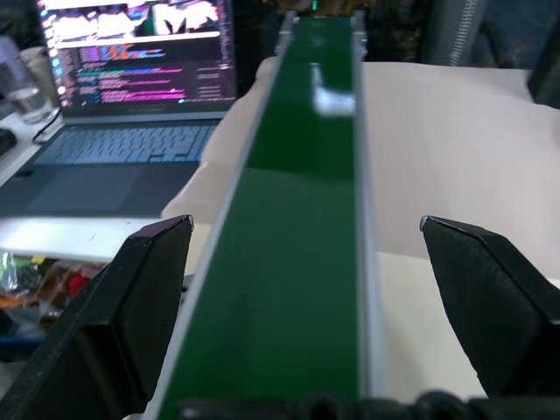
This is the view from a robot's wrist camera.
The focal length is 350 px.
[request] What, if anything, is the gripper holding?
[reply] The gripper isn't holding anything.
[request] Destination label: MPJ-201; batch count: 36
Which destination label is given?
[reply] The destination label is MPJ-201.
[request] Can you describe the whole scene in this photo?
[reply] A long green belt with metal side rails runs away from the camera between two black gripper fingers, over a pale surface. On the left, an open laptop shows colourful text and images on its screen, with a clear container beside it. Below the laptop is a collection of small, colourful packaged items.
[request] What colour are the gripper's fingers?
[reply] Black
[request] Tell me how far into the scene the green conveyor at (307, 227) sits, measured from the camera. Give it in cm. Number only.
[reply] 16.5
